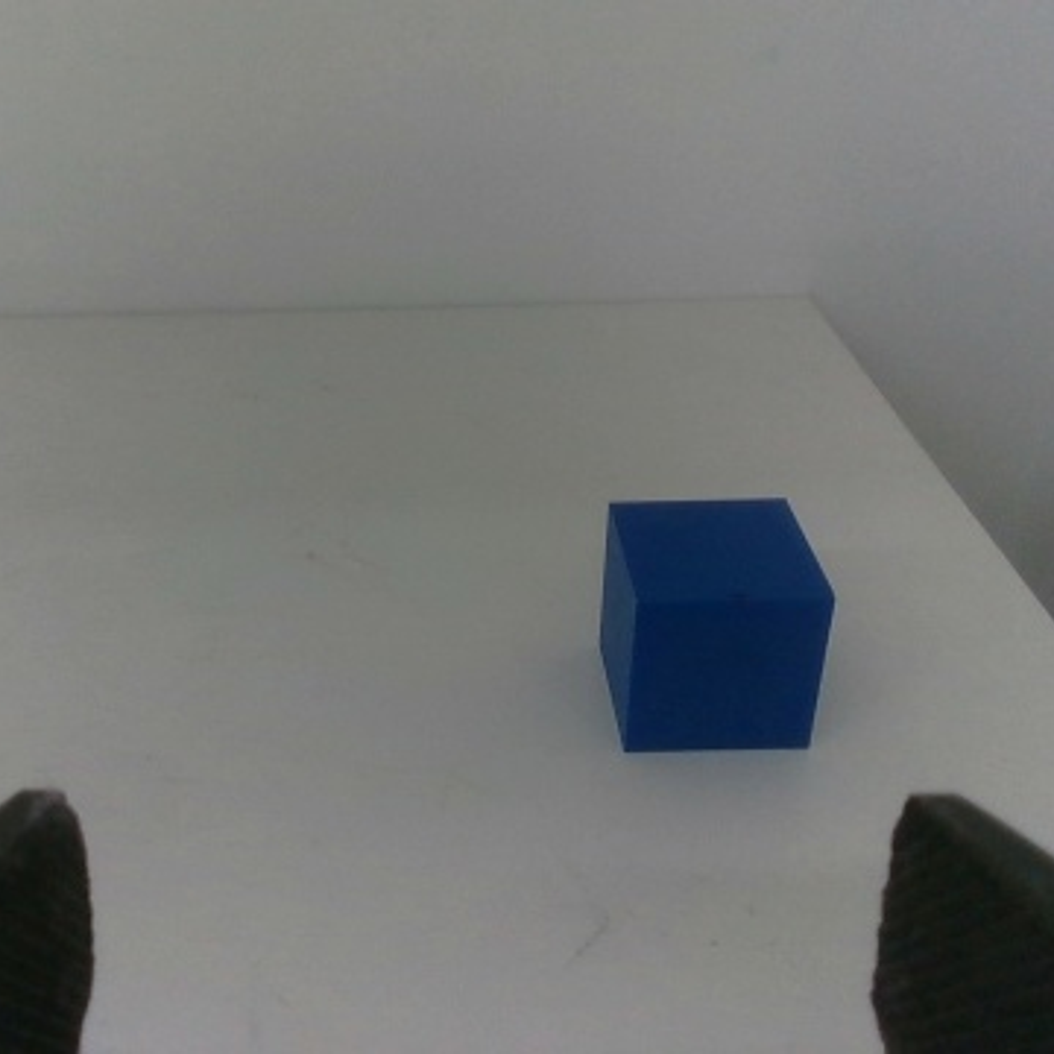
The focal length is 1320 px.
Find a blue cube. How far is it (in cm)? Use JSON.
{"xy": [715, 622], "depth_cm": 34.1}
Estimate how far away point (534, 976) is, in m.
0.30
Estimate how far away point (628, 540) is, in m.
0.37
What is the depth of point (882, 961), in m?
0.12
